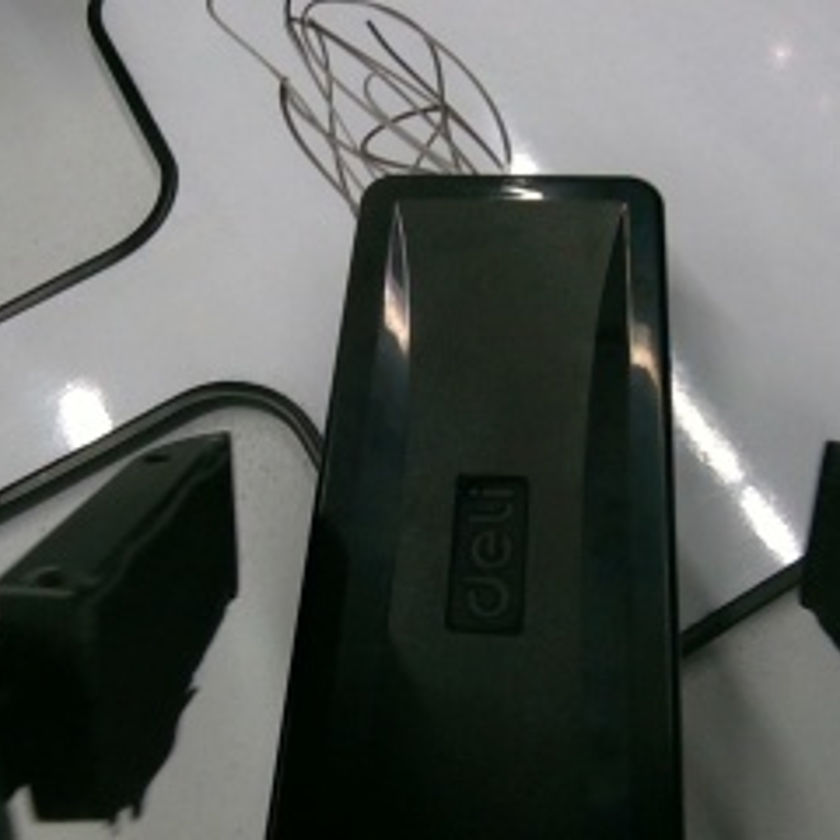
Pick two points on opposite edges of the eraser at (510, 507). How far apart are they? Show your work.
Real span ≈ 4.0 cm
Edge pixels: (320, 507), (670, 507)
Span in the image = 670 − 320 = 350 px
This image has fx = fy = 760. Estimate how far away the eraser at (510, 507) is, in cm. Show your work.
Depth = focal length × real span / span in the image = 760 × 4.0 / 350 = 8.7 cm
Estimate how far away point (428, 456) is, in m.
0.090
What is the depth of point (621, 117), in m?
0.161
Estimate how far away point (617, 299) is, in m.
0.096
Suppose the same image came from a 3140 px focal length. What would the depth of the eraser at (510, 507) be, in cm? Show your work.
Depth = focal length × real span / span in the image = 3140 × 4.0 / 350 = 35.9 cm
